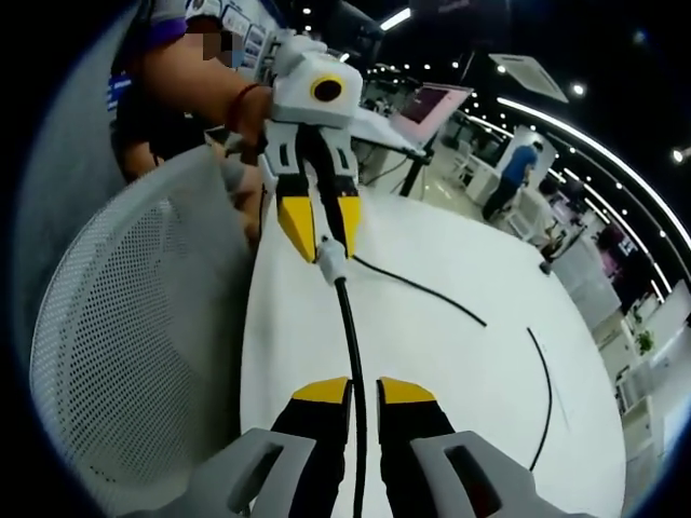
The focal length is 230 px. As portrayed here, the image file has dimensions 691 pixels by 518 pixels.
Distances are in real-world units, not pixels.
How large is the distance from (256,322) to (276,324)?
2.5 cm

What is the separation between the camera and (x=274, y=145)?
0.531ft

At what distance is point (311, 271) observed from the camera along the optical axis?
33.3cm

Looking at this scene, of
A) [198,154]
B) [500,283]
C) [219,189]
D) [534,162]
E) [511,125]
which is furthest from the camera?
[511,125]

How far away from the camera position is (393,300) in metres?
0.35

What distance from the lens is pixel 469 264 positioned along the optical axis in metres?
0.51

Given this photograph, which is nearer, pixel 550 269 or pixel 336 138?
pixel 336 138

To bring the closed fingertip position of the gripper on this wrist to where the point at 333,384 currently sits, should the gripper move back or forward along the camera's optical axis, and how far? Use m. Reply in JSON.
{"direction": "back", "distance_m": 0.033}

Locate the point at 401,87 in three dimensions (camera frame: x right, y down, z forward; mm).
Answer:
(1099, -4439, 4226)

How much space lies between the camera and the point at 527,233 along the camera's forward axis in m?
2.15

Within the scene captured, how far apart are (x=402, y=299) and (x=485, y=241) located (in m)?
0.49

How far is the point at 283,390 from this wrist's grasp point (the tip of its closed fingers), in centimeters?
12.8

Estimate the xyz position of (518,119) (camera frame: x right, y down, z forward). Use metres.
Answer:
(3.995, -3.688, 3.620)

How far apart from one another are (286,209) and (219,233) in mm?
159

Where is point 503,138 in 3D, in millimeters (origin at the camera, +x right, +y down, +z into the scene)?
(3722, -3297, 4187)

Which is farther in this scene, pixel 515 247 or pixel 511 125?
pixel 511 125

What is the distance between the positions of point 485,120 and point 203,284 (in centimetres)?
661.1

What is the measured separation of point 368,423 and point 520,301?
1.696 ft

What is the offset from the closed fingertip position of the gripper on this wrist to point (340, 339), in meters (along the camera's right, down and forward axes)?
(-0.023, 0.024, 0.146)

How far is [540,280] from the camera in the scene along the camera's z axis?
663mm

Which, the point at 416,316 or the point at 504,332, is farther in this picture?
the point at 504,332

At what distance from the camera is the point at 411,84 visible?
13.541ft

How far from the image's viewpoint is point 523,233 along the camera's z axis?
2219 mm

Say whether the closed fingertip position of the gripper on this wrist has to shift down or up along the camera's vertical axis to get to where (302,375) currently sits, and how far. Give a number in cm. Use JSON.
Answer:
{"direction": "down", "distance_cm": 5.3}

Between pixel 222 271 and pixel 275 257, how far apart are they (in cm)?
8.9

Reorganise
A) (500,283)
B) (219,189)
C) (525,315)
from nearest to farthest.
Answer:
(219,189) < (525,315) < (500,283)

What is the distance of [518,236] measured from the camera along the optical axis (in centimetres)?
229.4
